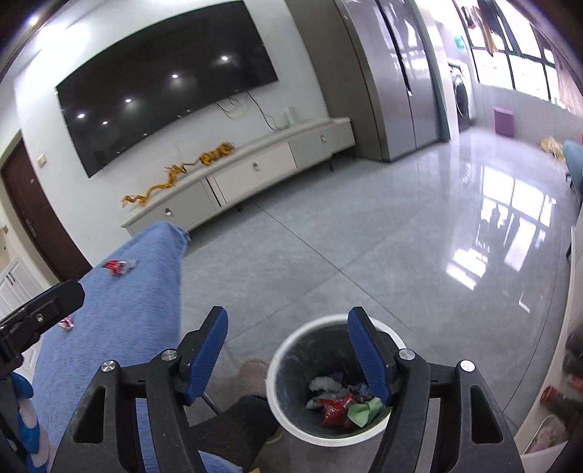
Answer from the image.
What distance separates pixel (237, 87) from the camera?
Close to 126 cm.
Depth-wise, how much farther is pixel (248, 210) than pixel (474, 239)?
Pixel (248, 210) is 85 cm farther back.
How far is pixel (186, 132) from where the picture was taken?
Maybe 131 cm.
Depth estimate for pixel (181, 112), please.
118 cm.
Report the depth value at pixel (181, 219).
133 cm from the camera.
